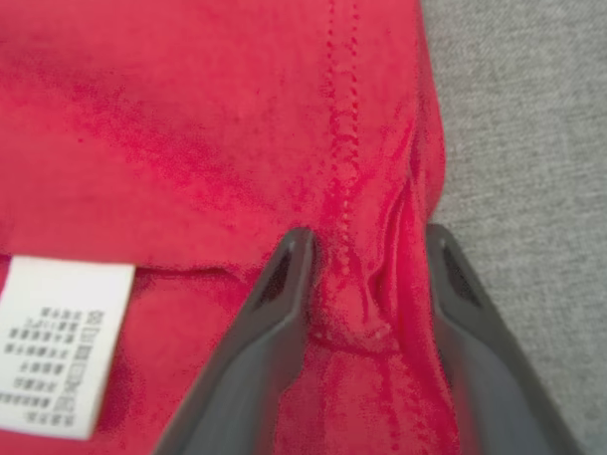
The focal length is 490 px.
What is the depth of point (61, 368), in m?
0.096
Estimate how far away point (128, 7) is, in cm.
12.1
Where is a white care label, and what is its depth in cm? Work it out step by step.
Location: (46, 341)
Edges: (17, 432), (63, 260)
Size in the image = √((63 - 17)² + (432 - 260)²) = 178 px
True size ≈ 3.4 cm
Depth = focal length × true size / size in the image = 490 × 3.4 / 178 = 9.4 cm
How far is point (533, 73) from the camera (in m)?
0.106
